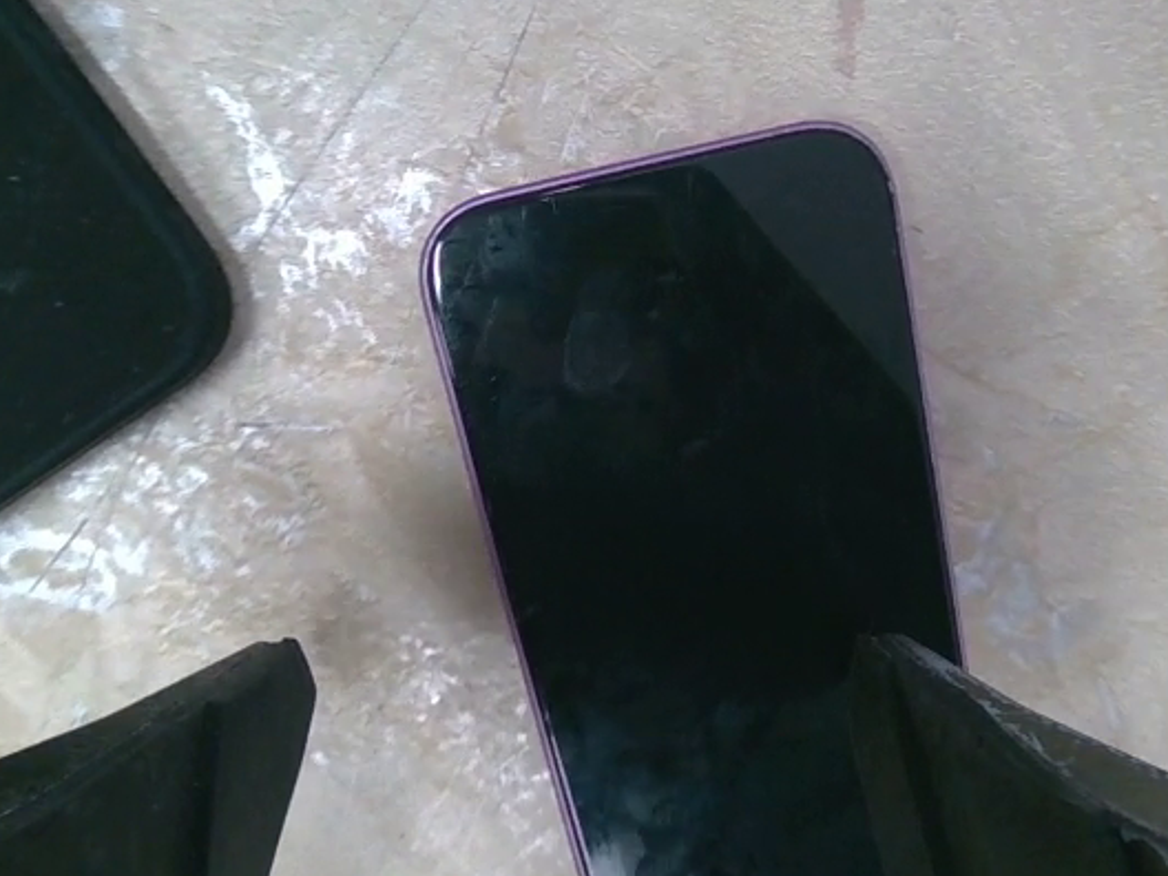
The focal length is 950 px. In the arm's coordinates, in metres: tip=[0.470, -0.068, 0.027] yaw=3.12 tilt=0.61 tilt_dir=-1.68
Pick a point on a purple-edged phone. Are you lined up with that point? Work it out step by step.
Purple-edged phone: pixel (673, 301)
Where the gripper would land, going straight down: (580, 633)
Offset right in the picture: about 0.015 m
Offset up in the picture: about 0.053 m
Picture right, in the arm's axes = (cos(yaw), sin(yaw)) = (cos(3.12), sin(3.12)) = (-1.000, 0.022)
Picture up, in the arm's axes = (-sin(yaw), cos(yaw)) = (-0.022, -1.000)
Move = offset right * picture right + offset up * picture up = 0.015 * (-1.000, 0.022) + 0.053 * (-0.022, -1.000) = (-0.016, -0.053) m
Goal = tip + move = (0.470, -0.068) + (-0.016, -0.053) = (0.454, -0.121) m
Distance to move = sqrt((-0.016)^2 + (-0.053)^2) = 0.055 m
Lined up (within 0.02 m)? 0.055 >= 0.02, so no
